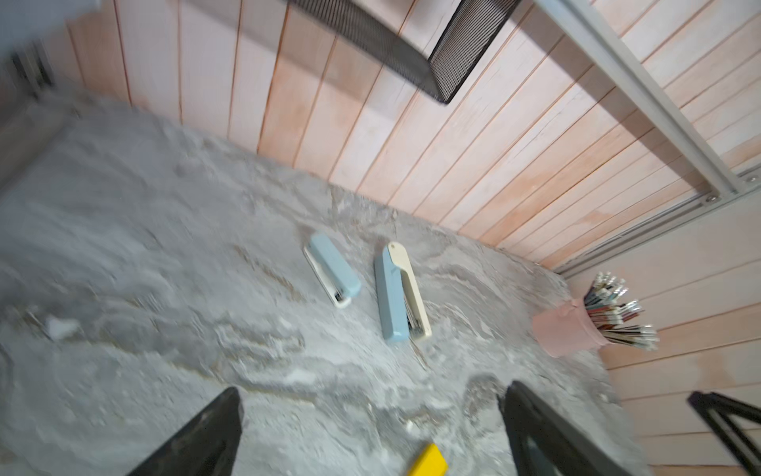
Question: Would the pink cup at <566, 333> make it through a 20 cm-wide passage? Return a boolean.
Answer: True

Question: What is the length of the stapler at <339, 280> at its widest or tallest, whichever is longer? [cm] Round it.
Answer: 10

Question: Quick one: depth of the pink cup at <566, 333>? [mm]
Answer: 525

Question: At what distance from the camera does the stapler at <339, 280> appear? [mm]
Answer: 355

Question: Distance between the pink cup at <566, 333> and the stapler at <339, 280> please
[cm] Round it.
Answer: 47

